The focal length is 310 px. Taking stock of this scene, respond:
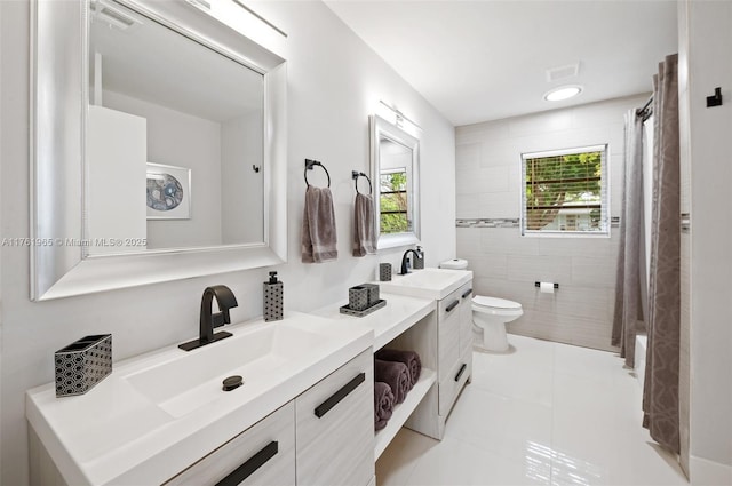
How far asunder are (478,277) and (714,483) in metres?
2.29

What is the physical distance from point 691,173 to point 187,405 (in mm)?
2270

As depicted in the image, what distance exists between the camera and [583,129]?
303 cm

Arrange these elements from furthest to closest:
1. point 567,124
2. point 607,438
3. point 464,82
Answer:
1. point 567,124
2. point 464,82
3. point 607,438

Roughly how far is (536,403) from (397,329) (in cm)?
150

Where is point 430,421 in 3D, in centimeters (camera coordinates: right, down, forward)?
(38, 105, 183)

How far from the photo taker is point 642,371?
2.30 meters

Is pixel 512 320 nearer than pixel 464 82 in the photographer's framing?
No

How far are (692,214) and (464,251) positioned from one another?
2234 mm

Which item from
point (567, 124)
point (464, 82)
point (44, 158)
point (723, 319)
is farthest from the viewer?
point (567, 124)

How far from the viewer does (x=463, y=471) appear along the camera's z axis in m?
1.58

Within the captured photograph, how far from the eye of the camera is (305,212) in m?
1.51

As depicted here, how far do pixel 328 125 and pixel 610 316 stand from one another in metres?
3.14

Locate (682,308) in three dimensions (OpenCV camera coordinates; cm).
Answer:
(162, 33, 160)

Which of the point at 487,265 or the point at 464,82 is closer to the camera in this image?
the point at 464,82

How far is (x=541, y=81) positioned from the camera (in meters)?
2.57

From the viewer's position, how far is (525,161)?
11.0ft

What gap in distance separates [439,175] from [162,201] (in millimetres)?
2664

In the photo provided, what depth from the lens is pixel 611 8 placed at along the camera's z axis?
174cm

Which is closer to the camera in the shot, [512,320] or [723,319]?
[723,319]

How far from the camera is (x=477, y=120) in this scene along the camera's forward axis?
3473mm

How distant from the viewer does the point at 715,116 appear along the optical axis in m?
1.42

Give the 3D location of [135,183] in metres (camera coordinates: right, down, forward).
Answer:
(-0.71, -0.18, 0.96)
